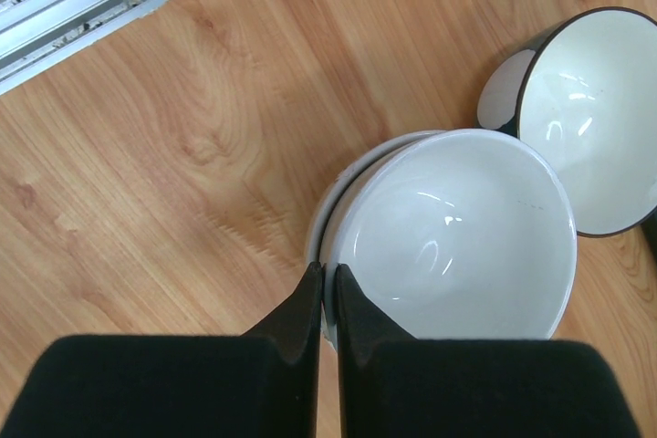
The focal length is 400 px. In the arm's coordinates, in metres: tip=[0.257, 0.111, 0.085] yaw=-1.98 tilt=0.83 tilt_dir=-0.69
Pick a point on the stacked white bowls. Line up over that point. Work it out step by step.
Stacked white bowls: pixel (448, 237)
Spot straight below the gripper: (291, 243)
Error right in the picture ≈ 0.059 m
Error up in the picture ≈ 0.012 m
Picture right, in the arm's axes = (cos(yaw), sin(yaw)) = (cos(-1.98), sin(-1.98)) = (-0.398, -0.917)
Picture up, in the arm's axes = (-sin(yaw), cos(yaw)) = (0.917, -0.398)
Move = error right × picture right + error up × picture up = 0.059 × (-0.398, -0.917) + 0.012 × (0.917, -0.398) = (-0.012, -0.059) m
Target = tip + move = (0.257, 0.111) + (-0.012, -0.059) = (0.245, 0.052) m
Length of the move = √((-0.012)² + (-0.059)²) = 0.060 m
Lined up before the move (within 0.02 m)? 0.060 ≥ 0.02, so no
